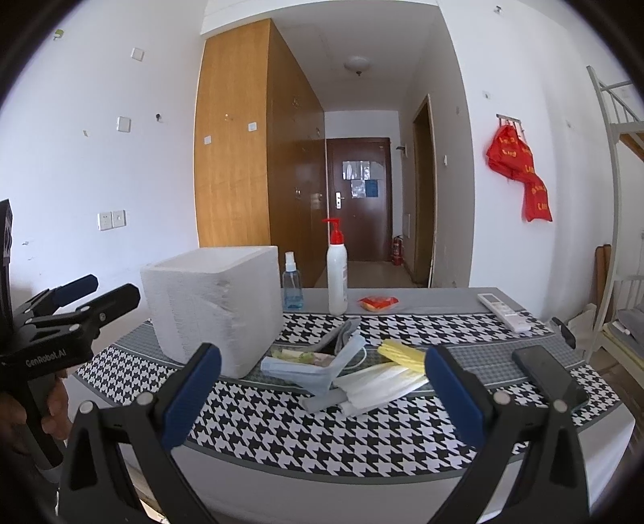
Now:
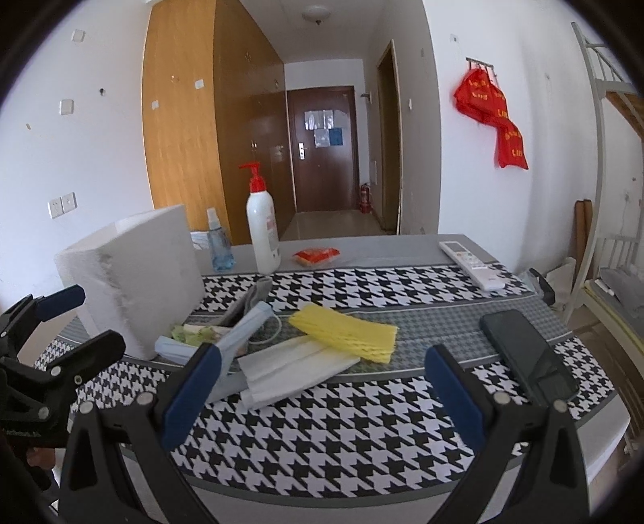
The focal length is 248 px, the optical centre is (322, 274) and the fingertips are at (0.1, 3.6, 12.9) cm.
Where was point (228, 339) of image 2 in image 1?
[338, 361]
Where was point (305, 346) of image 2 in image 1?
[390, 369]
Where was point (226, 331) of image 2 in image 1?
[326, 357]
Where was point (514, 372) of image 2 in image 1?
[540, 389]
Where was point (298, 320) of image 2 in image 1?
[386, 350]
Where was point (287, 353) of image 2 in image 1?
[377, 374]
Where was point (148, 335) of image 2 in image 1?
[246, 355]
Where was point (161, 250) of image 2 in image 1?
[261, 284]
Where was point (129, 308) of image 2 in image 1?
[236, 330]
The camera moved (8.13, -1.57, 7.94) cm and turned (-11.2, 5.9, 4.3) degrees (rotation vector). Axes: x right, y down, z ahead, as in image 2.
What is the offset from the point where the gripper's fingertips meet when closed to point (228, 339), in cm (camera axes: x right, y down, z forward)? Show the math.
Match in image 1: (338, 361)
Lens distortion: too large to triangulate
Depth by eye ≈ 20.8 cm
Right of the camera ≈ -8.5 cm
Down from the camera ≈ 5.9 cm
Offset = (right, down, depth) - fingertips = (-8.5, 5.9, 20.8) - (0.1, 3.6, 12.9) = (-8.6, 2.3, 7.9) cm
Between the fingers? no
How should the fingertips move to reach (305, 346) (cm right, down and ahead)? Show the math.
Match in image 1: (390, 369)
Lens distortion: too large to triangulate
Depth by eye ≈ 25.7 cm
Right of the camera ≈ -1.8 cm
Down from the camera ≈ 7.7 cm
Offset = (right, down, depth) - fingertips = (-1.8, 7.7, 25.7) - (0.1, 3.6, 12.9) = (-1.9, 4.1, 12.8) cm
Between the fingers? no
